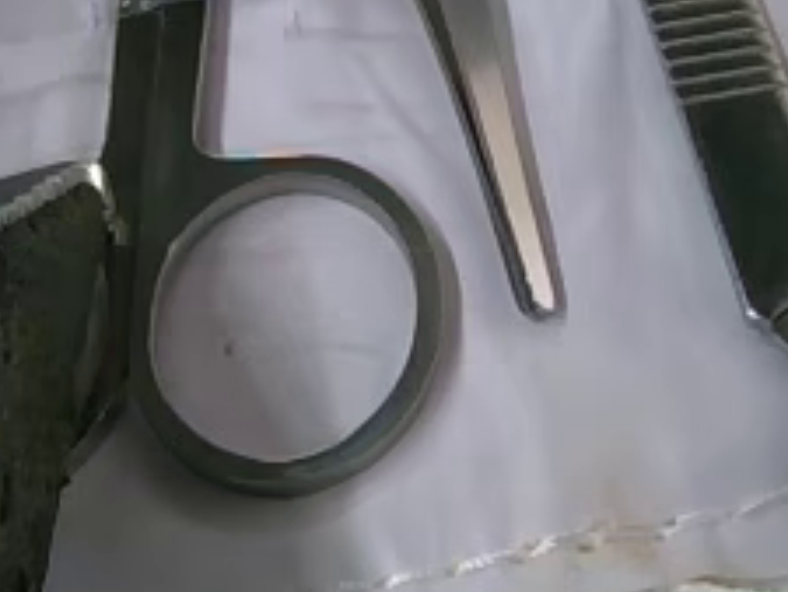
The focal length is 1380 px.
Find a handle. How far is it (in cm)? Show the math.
Location: (215, 190)
Edges: (127, 325), (450, 325)
Span in pixels = 450 - 127 = 323 px
Actual span ≈ 2.3 cm
Depth = focal length · actual span / span in pixels = 1380 · 2.3 / 323 = 9.8 cm
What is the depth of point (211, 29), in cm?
11.6
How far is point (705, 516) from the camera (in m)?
0.091
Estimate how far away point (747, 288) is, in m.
0.101
